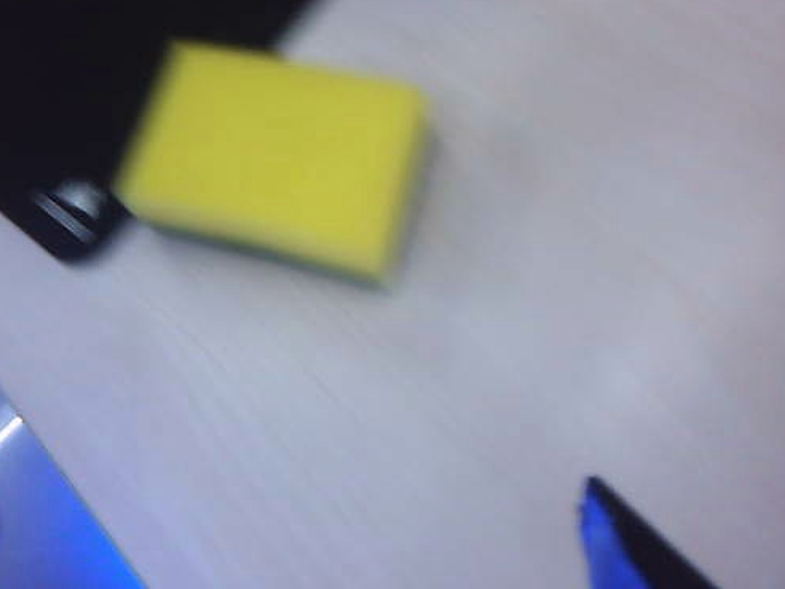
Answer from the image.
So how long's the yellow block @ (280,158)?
Roughly 4.2 in
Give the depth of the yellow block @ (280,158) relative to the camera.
Roughly 10.1 in
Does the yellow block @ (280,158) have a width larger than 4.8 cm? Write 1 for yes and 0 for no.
1
